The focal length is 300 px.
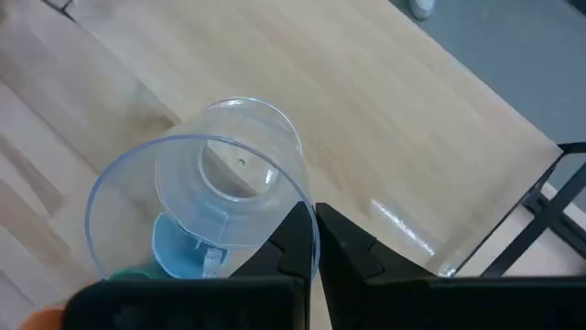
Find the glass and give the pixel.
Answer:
(206,202)

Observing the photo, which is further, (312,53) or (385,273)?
(312,53)

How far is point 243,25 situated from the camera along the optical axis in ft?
0.846

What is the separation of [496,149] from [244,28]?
23.2cm

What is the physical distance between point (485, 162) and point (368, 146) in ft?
0.307

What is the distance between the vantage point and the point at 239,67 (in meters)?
0.256

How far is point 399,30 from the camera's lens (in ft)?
0.820

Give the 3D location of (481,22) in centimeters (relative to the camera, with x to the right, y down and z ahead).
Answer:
(69.3, -51.5, 108.0)

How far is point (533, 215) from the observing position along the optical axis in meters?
0.384

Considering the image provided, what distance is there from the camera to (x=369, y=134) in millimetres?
246

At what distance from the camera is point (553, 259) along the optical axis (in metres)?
0.380

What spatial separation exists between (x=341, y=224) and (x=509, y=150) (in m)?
0.221

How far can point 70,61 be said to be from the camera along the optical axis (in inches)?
16.53

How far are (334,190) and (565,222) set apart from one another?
12.87 inches

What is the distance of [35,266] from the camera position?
1.332ft

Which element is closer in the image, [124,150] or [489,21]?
[124,150]

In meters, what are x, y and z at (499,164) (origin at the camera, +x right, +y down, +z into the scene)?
(0.166, 0.001, 0.236)

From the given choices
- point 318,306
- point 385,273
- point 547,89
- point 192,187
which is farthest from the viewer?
point 547,89
